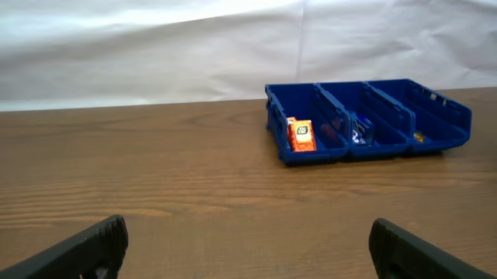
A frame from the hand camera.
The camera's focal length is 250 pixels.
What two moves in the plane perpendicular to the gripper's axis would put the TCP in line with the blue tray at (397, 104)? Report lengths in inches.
8.9 inches to the right, 2.1 inches down
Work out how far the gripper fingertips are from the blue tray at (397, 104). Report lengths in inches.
15.8 inches
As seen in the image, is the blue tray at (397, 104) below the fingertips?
no
